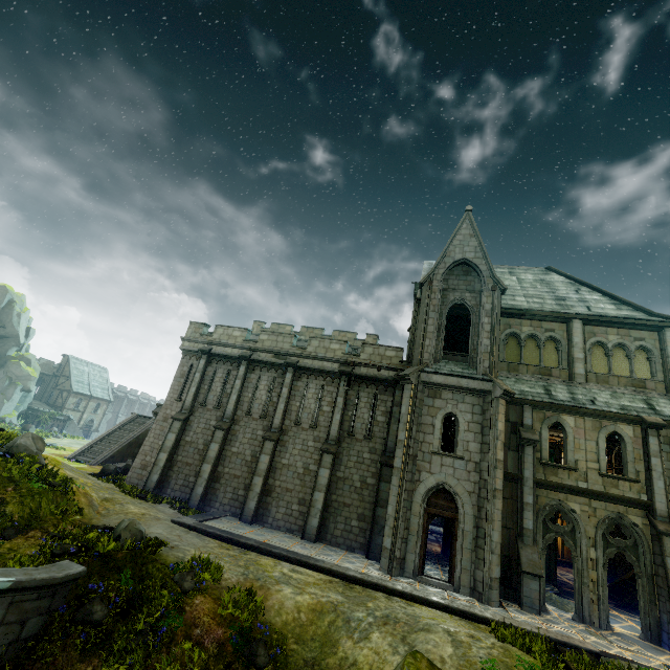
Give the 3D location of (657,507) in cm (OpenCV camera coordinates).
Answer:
(1315, 701, 1364)

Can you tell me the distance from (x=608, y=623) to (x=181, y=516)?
1840cm

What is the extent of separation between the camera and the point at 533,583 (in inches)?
520

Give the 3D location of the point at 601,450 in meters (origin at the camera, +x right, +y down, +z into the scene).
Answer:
(11.91, 5.17, 14.98)

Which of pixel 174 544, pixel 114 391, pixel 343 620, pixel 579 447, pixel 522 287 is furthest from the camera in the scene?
pixel 114 391

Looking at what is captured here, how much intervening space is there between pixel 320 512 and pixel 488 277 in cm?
1505

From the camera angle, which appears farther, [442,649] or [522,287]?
[522,287]

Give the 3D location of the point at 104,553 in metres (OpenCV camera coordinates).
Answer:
(-6.82, 6.44, 9.89)

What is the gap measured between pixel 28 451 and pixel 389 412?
1555cm

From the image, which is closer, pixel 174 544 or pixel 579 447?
pixel 174 544

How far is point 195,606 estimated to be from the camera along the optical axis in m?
9.16

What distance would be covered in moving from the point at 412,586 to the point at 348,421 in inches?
318

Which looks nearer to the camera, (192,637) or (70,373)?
(192,637)

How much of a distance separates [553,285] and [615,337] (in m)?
5.37

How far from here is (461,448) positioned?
50.3 ft

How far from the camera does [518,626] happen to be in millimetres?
10258

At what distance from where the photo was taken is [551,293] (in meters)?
21.1

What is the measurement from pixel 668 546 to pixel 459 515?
764 centimetres

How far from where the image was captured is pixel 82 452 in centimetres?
3008

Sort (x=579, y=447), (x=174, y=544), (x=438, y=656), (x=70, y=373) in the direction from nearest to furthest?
(x=438, y=656), (x=174, y=544), (x=579, y=447), (x=70, y=373)

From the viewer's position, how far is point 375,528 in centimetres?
1598

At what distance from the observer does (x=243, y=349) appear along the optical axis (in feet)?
71.7

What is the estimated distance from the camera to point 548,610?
13.4 metres
